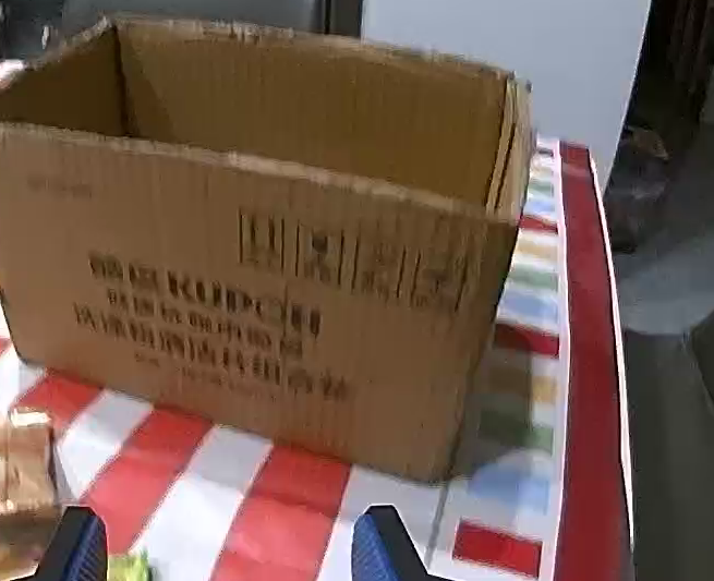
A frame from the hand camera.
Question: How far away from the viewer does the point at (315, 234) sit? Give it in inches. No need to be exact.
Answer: Around 9 in

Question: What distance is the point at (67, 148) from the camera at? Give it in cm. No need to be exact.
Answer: Around 23 cm

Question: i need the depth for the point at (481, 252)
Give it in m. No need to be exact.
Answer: Around 0.22 m

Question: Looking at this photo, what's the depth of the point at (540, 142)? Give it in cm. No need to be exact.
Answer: Around 65 cm

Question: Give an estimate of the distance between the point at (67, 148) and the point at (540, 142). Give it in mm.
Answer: Around 514 mm

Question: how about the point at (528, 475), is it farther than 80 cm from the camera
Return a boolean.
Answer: False

